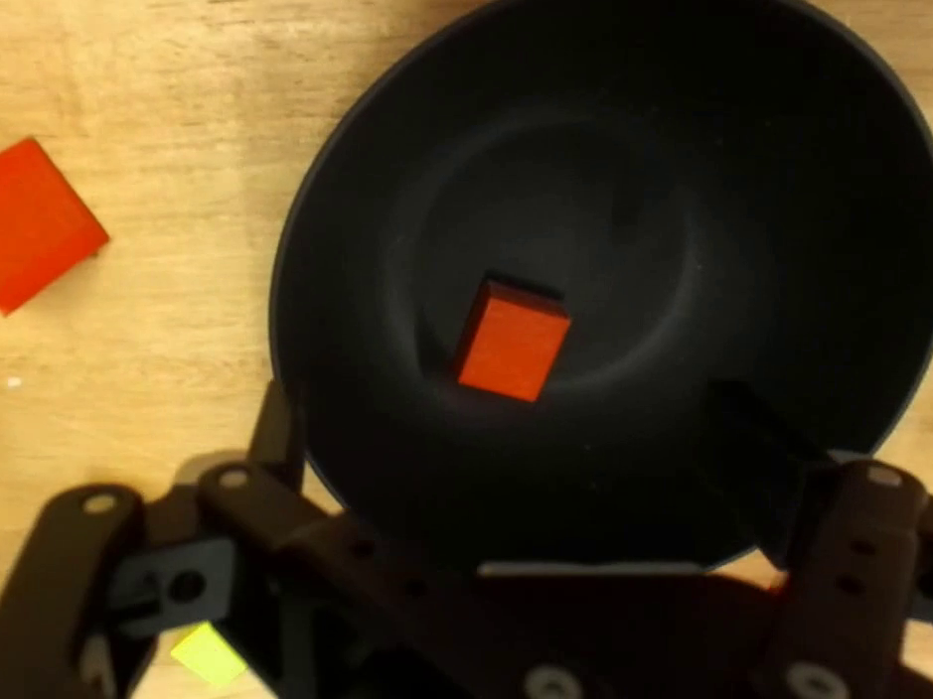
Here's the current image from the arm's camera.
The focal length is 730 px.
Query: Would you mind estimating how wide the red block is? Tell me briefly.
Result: 3.2 centimeters or so.
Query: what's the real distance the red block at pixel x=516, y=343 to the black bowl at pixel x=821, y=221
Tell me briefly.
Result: Best guess: 9.4 centimeters.
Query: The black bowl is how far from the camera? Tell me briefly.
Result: About 21.1 centimeters from the camera.
